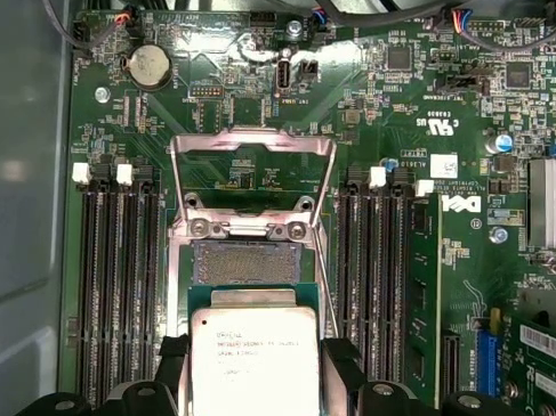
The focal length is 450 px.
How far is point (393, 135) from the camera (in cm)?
22.0
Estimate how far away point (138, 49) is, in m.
0.220
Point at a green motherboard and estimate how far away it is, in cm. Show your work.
Pixel: (425, 127)
Endpoints: (66, 211), (528, 232)
Size in pixels = √((528 − 66)² + (232 − 211)²) = 462 px
Real size ≈ 22.5 cm
Distance from the camera = focal length × real size ÷ size in pixels = 450 × 22.5 ÷ 462 = 21.9 cm
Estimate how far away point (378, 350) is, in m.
0.214
